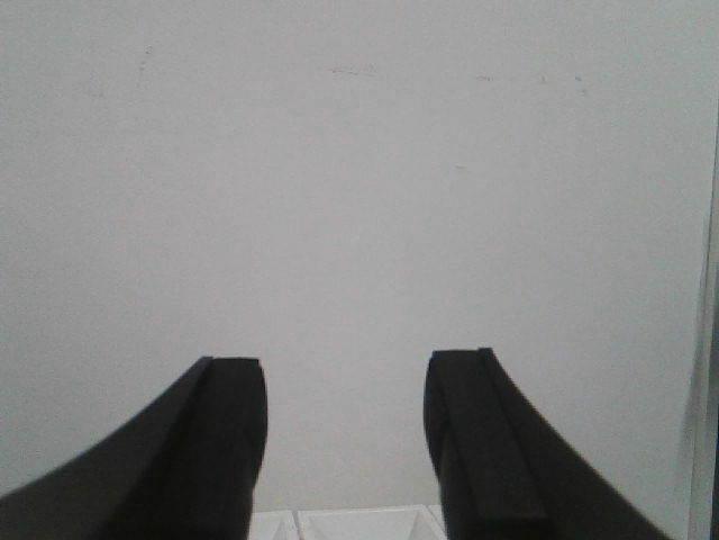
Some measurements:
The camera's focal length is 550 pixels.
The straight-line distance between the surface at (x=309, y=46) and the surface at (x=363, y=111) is 10 centimeters.
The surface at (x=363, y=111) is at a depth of 70 centimeters.
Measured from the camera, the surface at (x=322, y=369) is 71 centimeters away.
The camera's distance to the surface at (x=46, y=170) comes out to 63 centimeters.
